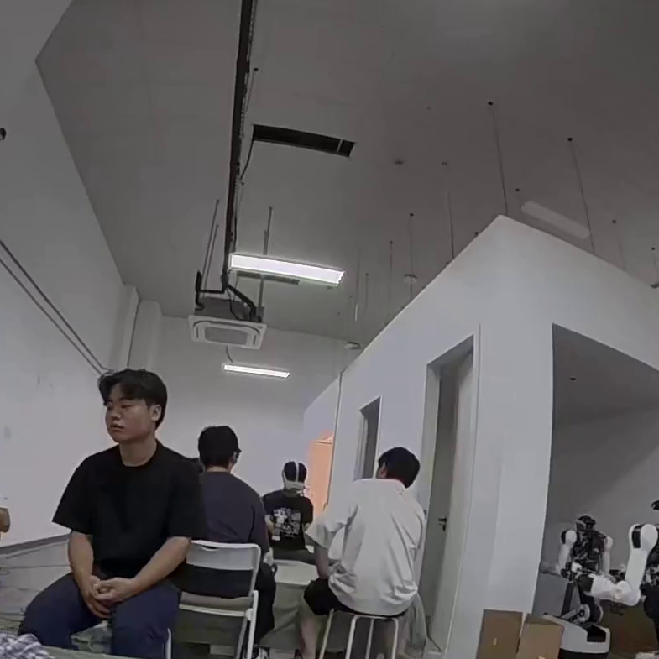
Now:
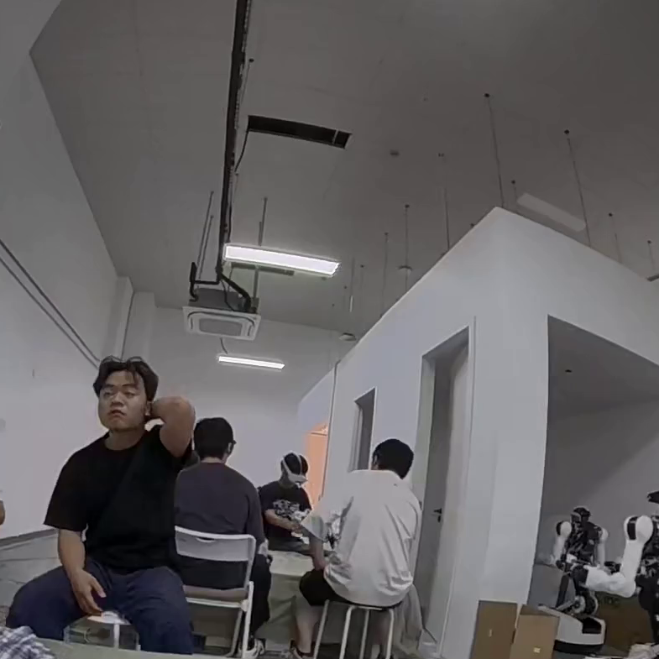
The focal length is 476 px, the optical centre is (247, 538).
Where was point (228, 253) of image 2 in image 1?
[234, 262]
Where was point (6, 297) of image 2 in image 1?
[12, 305]
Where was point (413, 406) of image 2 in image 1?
[418, 415]
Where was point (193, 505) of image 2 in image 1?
[198, 514]
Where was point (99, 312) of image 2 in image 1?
[105, 321]
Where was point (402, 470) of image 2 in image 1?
[407, 479]
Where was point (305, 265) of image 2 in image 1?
[310, 274]
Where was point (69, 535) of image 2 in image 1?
[78, 542]
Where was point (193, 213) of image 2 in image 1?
[198, 222]
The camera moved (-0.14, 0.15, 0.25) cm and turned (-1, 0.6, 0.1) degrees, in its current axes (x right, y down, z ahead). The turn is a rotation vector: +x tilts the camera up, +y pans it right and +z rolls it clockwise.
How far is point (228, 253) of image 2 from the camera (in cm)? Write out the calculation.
Same point in image 1: (234, 262)
Lens distortion: too large to triangulate
Depth ≈ 450.6 cm
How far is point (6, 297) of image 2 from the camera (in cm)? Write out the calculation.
Same point in image 1: (12, 305)
Lens distortion: too large to triangulate
Depth ≈ 441.6 cm
